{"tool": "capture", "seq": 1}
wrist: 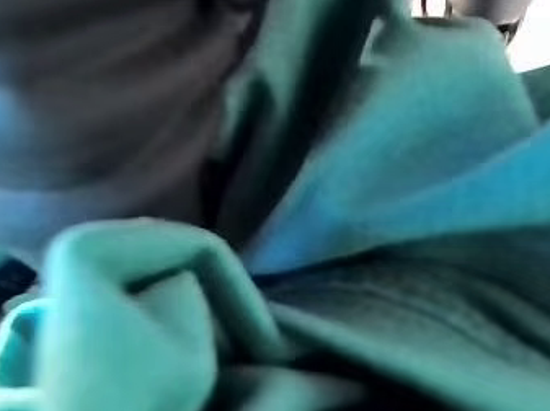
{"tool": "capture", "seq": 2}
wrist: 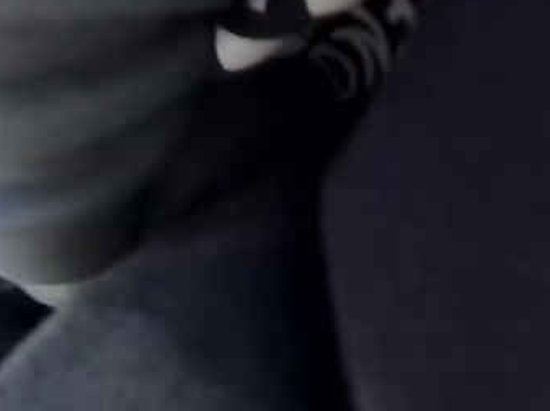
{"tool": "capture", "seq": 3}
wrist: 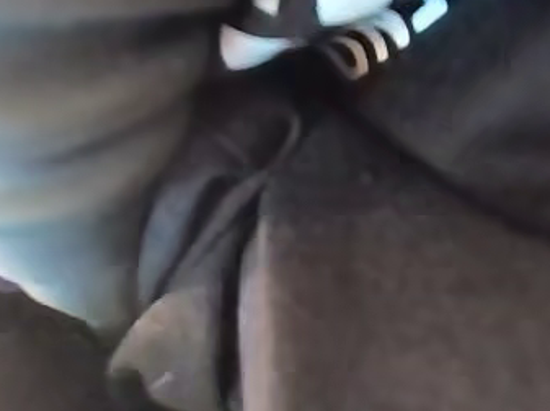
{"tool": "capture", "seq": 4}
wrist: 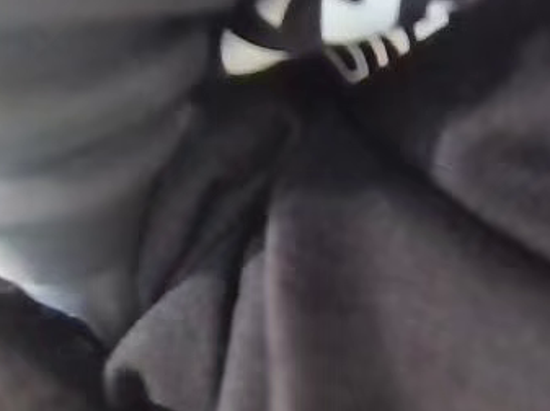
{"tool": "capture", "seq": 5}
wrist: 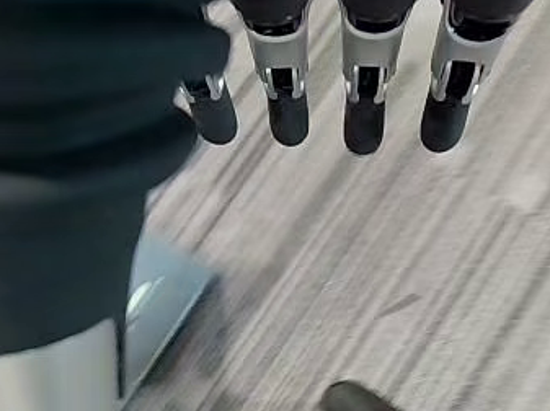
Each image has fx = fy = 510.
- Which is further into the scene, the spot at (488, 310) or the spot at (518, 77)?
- Probably the spot at (518, 77).
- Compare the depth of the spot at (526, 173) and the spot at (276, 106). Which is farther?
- The spot at (526, 173) is further.
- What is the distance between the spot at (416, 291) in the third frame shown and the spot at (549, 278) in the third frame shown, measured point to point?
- Approximately 2.6 cm.
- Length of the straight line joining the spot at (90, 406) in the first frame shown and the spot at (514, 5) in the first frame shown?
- Around 8.7 cm, point to point.
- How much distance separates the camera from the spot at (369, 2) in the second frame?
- It's roughly 6.8 cm from the lens.
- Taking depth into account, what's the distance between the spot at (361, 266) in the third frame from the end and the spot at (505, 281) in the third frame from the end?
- My estimate is 1.9 cm.
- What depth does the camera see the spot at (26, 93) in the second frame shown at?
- It's roughly 5.8 cm from the lens.
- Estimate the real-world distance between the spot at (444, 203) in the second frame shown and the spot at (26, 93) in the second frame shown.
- Somewhere around 4.5 cm.
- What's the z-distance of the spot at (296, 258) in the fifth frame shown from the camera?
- Its depth is about 65.3 cm.
